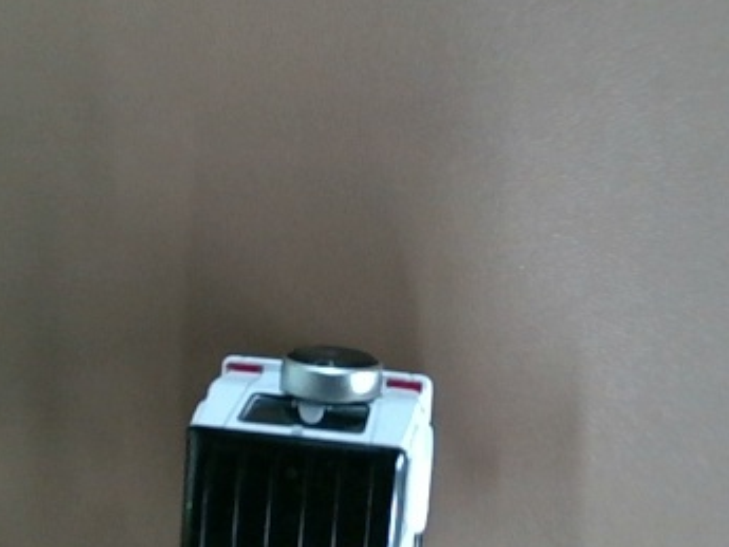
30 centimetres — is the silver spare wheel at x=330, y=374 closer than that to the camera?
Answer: Yep.
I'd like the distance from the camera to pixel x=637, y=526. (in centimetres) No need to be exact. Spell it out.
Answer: Twenty centimetres.
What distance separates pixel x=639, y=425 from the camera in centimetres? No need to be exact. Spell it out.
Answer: Twenty centimetres.
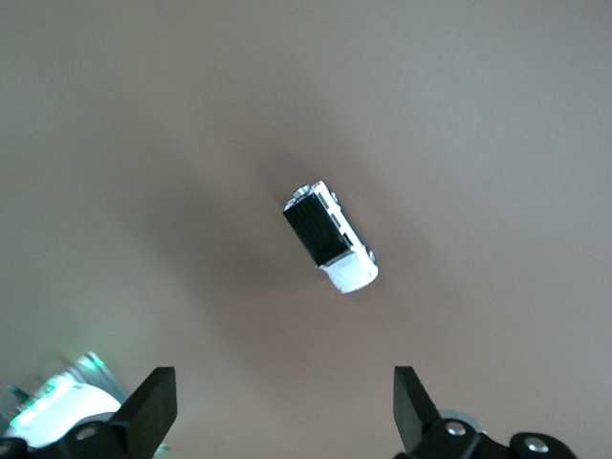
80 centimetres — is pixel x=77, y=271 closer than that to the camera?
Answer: Yep.
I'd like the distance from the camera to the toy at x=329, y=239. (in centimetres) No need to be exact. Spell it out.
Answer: Thirty-nine centimetres.
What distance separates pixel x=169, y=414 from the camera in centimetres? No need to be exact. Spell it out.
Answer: Fourteen centimetres.
